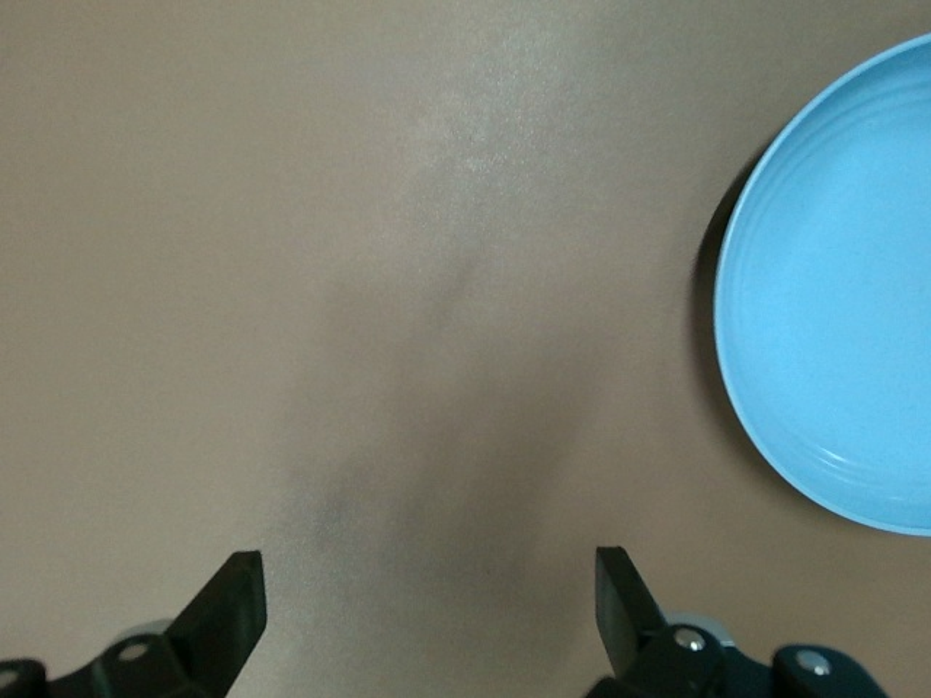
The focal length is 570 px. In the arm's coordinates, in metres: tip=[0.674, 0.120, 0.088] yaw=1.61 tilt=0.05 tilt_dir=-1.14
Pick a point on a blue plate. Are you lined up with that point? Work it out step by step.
Blue plate: pixel (829, 335)
Spot straight below the gripper: (451, 456)
Gap right in the picture ≈ 0.164 m
Gap up in the picture ≈ 0.053 m
Picture right, in the arm's axes = (cos(yaw), sin(yaw)) = (cos(1.61), sin(1.61)) = (-0.039, 0.999)
Picture up, in the arm's axes = (-sin(yaw), cos(yaw)) = (-0.999, -0.039)
Move = gap right * picture right + gap up * picture up = 0.164 * (-0.039, 0.999) + 0.053 * (-0.999, -0.039) = (-0.059, 0.162) m
Target = tip + move = (0.674, 0.120) + (-0.059, 0.162) = (0.615, 0.282) m
Distance to move = sqrt((-0.059)^2 + 0.162^2) = 0.172 m
Lined up (within 0.02 m)? 0.172 >= 0.02, so no
